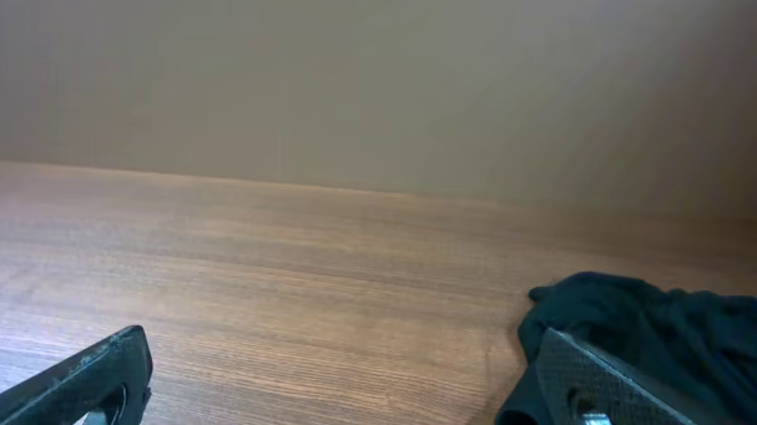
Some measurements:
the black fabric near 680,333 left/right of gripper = Right.
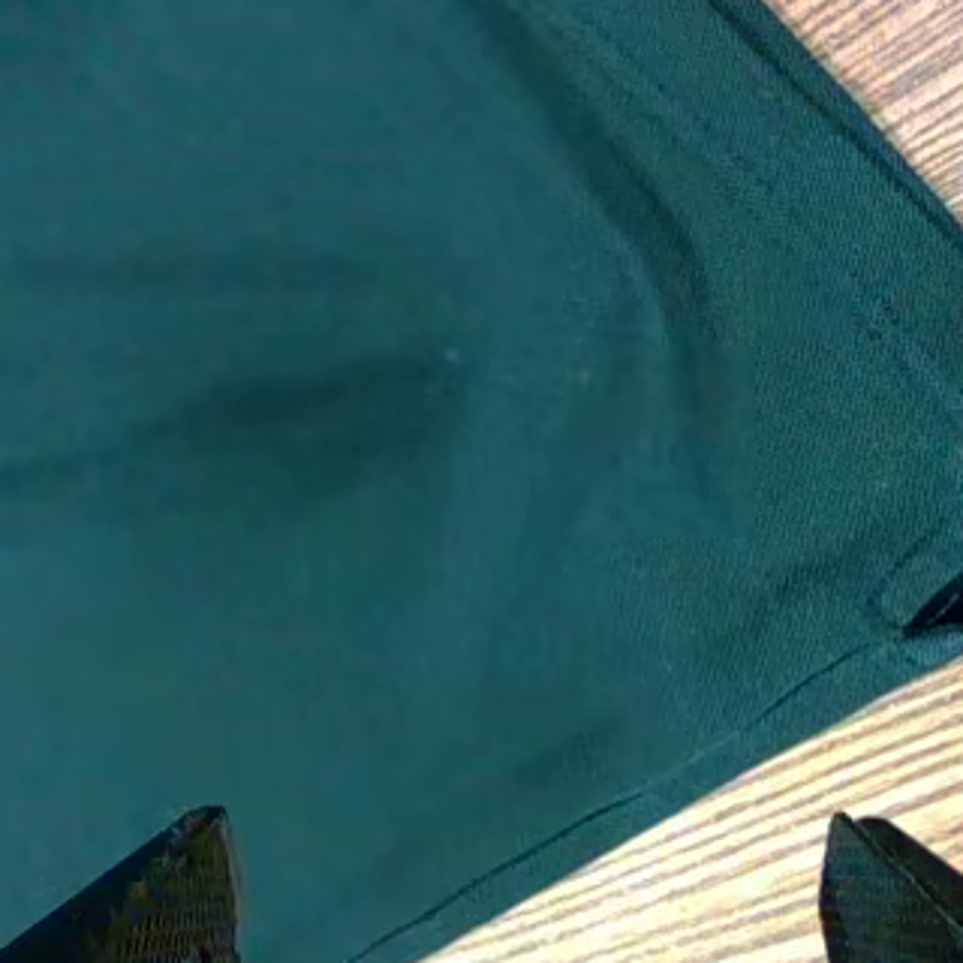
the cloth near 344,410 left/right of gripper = Left.
